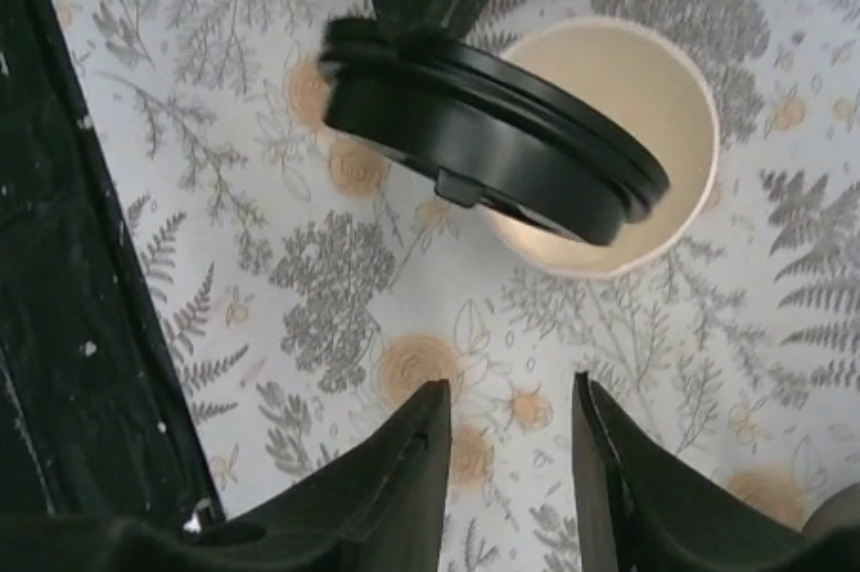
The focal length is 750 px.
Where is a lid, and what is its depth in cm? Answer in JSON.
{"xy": [506, 143], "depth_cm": 14.7}
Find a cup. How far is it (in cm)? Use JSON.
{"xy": [616, 65], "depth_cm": 25.5}
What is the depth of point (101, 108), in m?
0.36
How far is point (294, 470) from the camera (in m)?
0.35
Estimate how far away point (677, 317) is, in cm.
35.6
